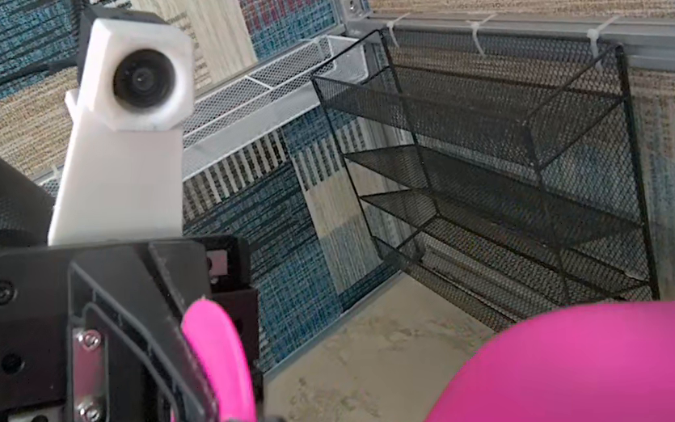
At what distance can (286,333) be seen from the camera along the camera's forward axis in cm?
91.9

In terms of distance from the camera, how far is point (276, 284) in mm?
884

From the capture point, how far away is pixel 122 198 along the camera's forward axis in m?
0.191

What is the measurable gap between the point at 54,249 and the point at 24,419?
0.184 ft

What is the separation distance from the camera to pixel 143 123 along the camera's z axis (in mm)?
185

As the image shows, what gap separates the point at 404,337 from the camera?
834 mm

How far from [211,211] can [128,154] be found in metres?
0.609

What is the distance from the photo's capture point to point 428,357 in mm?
795

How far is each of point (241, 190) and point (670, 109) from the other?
518mm

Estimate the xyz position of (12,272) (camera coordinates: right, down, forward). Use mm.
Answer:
(-108, 19, 169)

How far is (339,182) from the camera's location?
0.903 meters

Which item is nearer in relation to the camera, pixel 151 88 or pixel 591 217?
pixel 151 88

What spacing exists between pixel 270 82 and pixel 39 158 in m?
0.315

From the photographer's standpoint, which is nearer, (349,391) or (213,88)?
(213,88)

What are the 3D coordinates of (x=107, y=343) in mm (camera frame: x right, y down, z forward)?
(-69, 37, 159)

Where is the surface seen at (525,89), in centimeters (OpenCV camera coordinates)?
(18.7, -11.9, 58.5)

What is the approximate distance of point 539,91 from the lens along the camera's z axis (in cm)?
57.1

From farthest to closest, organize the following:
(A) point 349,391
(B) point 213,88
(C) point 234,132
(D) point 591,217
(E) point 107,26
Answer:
(A) point 349,391
(B) point 213,88
(C) point 234,132
(D) point 591,217
(E) point 107,26

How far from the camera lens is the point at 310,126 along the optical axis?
0.842 meters

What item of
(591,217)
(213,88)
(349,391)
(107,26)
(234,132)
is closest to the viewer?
(107,26)

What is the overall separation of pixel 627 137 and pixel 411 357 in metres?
0.400

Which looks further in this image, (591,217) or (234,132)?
(234,132)

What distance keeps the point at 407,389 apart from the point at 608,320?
2.074 feet
